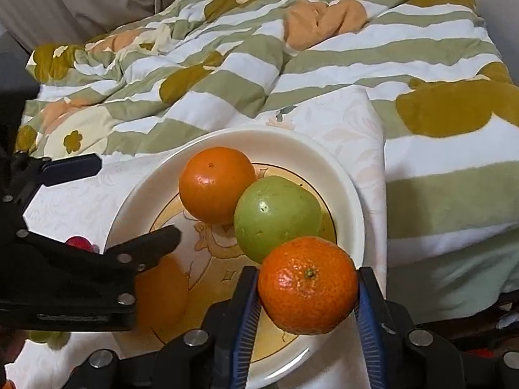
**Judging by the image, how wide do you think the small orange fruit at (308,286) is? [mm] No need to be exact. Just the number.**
34

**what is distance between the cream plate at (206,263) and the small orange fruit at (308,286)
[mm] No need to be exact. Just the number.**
149

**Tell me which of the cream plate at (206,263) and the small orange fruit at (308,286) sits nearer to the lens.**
small orange fruit

